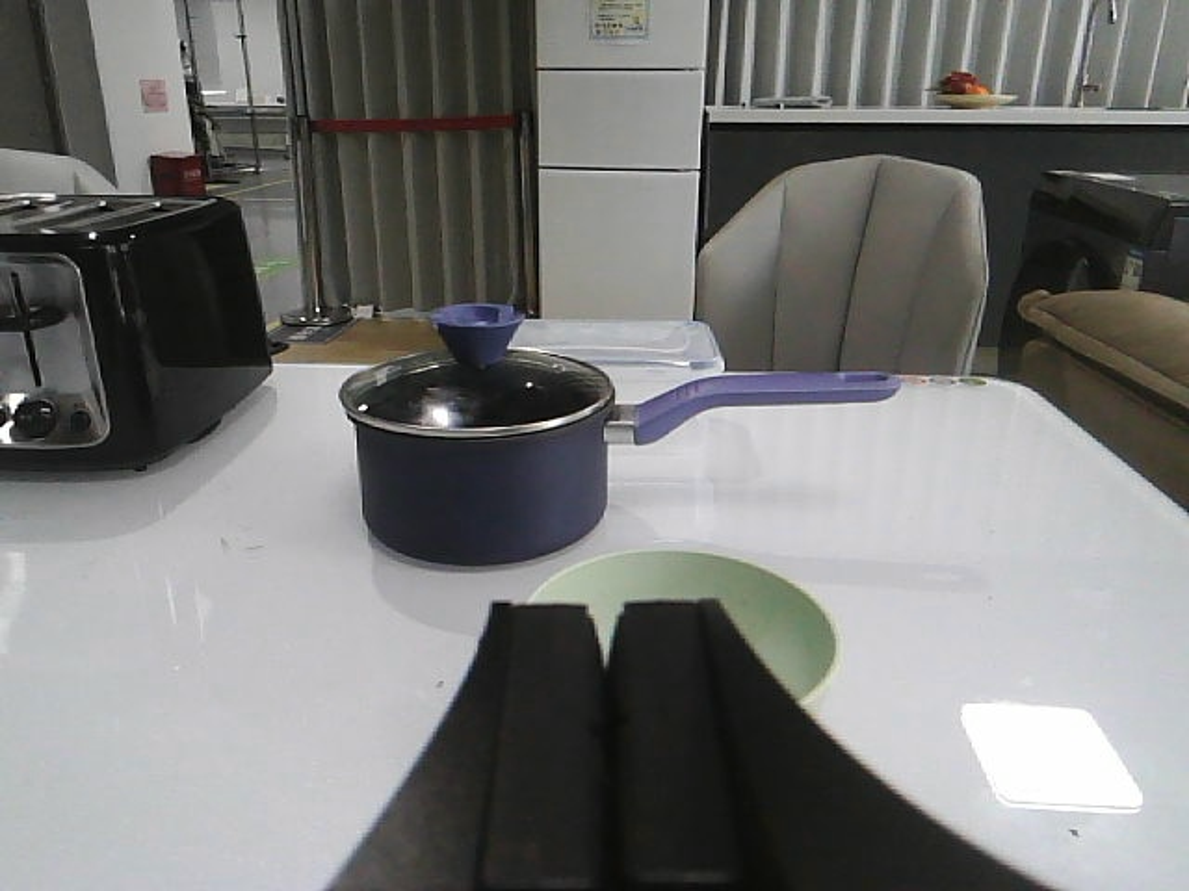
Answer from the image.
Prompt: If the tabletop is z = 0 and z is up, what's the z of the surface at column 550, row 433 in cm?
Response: 8.3

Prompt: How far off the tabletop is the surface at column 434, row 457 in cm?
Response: 7.4

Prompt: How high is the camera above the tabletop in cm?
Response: 27.3

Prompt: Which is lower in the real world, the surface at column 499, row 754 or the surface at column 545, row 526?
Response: surface at column 545, row 526

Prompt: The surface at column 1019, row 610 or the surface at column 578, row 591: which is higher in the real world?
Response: surface at column 578, row 591

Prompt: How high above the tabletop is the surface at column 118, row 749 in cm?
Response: 0.0

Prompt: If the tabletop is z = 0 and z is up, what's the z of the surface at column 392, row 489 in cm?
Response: 4.6

